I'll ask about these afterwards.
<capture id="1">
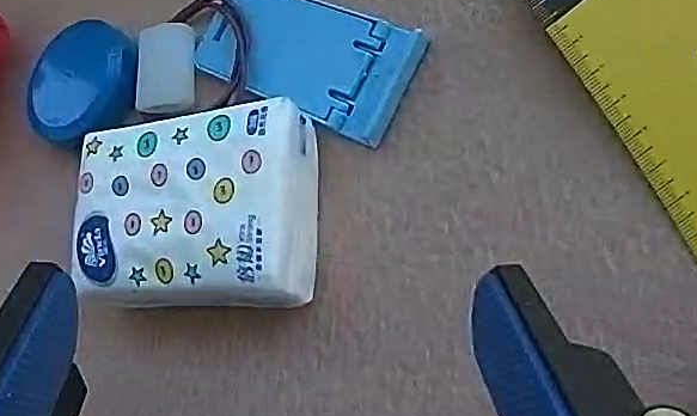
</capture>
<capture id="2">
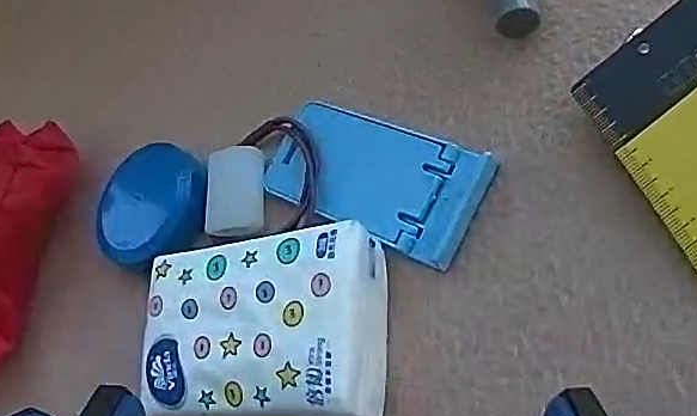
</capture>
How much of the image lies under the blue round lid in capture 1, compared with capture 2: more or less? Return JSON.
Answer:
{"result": "more"}
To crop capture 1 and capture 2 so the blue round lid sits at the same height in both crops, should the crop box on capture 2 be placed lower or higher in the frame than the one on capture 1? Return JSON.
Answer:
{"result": "lower"}
